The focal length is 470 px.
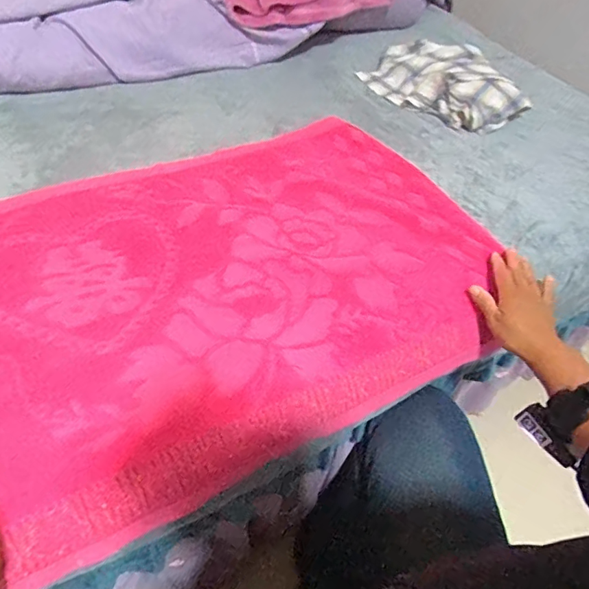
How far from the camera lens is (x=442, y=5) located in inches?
44.57

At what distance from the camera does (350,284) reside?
57.6cm

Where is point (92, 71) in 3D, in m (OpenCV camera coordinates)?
(-0.349, -0.386, 0.800)

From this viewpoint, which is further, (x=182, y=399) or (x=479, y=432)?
(x=479, y=432)

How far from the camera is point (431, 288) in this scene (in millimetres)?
588

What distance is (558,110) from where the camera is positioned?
848mm

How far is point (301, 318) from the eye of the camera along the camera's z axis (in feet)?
1.76

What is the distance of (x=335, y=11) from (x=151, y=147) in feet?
1.58

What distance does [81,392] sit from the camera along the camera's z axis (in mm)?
458

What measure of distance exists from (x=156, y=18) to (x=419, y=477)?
86.9 centimetres

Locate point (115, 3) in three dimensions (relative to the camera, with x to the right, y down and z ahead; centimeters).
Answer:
(-31.9, -51.8, 82.5)

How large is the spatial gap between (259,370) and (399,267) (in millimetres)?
233

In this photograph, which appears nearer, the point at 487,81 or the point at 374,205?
the point at 374,205

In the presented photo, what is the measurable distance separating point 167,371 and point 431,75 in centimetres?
73.5

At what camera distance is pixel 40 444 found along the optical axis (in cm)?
42.6

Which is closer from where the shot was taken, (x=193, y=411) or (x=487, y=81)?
(x=193, y=411)

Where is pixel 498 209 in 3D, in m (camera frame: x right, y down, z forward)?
(0.300, -0.125, 0.687)

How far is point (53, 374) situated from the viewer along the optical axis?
1.527 ft

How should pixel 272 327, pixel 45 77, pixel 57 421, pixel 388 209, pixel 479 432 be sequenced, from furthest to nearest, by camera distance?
pixel 479 432 > pixel 45 77 > pixel 388 209 > pixel 272 327 > pixel 57 421

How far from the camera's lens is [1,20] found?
74.0cm

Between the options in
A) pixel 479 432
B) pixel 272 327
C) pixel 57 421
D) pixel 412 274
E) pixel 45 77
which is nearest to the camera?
pixel 57 421

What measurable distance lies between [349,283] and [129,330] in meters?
0.26

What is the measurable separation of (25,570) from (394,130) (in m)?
0.78
